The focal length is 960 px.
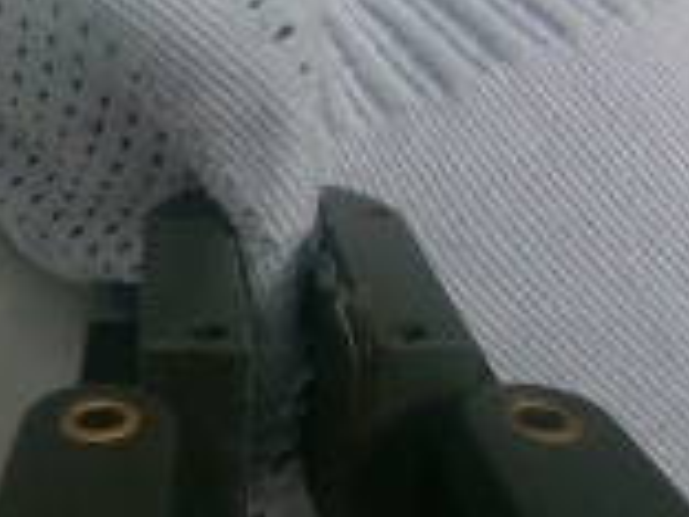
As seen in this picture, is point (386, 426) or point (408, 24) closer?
point (386, 426)

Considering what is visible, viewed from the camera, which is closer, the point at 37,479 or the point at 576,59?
the point at 37,479

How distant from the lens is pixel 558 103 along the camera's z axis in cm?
13.3

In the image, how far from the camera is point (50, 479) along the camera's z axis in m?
0.07

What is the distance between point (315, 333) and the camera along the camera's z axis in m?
0.10

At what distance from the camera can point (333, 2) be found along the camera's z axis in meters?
0.13

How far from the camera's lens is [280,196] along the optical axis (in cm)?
10.3

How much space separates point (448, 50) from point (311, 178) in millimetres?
36

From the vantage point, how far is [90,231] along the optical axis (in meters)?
0.12

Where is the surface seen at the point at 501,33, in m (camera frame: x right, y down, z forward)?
(0.021, -0.031, 0.135)

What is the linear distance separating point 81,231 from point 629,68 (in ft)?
0.25

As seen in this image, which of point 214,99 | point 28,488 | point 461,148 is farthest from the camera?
point 461,148

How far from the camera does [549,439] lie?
7.5 cm

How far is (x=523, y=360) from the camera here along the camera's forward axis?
0.406 ft

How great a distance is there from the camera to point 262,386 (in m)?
0.10

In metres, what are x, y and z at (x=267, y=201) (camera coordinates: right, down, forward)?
(-0.009, -0.006, 0.102)

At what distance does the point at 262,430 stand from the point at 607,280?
0.168 ft

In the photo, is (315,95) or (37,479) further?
(315,95)

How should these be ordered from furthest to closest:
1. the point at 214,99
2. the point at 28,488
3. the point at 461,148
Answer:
the point at 461,148 → the point at 214,99 → the point at 28,488

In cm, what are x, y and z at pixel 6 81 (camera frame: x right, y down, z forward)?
(-4.0, -2.1, 10.8)

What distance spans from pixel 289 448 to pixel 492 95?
57 millimetres

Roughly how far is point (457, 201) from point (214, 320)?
5.3 cm

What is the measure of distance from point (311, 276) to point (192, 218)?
14mm
